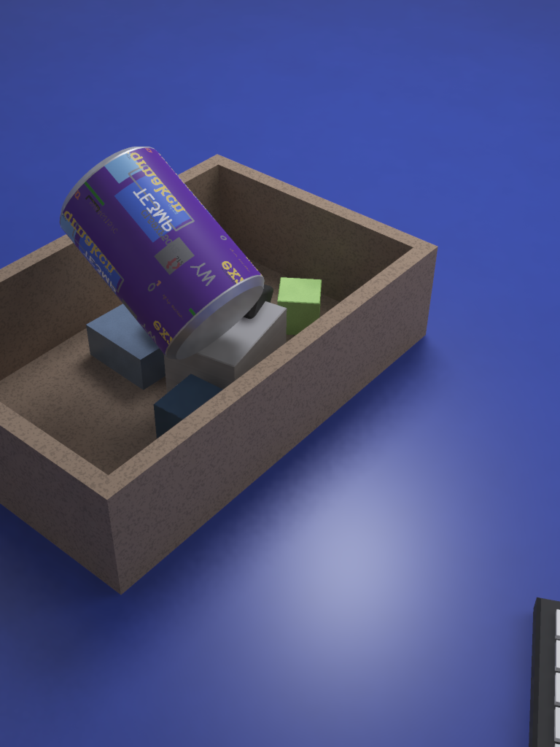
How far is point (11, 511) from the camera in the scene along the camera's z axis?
22.52 inches

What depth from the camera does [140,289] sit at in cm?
55.4

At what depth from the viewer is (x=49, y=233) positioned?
80.3 centimetres

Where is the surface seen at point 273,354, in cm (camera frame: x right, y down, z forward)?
(-0.4, -1.1, 56.8)

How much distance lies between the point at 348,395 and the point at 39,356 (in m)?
0.215

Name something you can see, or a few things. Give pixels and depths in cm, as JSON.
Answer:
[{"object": "can", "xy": [160, 251], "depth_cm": 54.8}]

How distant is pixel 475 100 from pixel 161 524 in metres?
0.658

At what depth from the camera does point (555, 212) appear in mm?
840

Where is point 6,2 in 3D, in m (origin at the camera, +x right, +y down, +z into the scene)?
(-0.337, -0.457, 1.207)

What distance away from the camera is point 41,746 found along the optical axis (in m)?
0.461

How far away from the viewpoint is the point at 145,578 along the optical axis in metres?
0.536

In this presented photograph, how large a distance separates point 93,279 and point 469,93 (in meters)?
0.520

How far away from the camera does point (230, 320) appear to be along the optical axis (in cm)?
59.3

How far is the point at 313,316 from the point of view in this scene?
0.687 meters

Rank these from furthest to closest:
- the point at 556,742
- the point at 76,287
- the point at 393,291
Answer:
the point at 76,287, the point at 393,291, the point at 556,742

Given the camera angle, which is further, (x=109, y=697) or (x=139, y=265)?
(x=139, y=265)

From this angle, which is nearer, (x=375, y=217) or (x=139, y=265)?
(x=139, y=265)
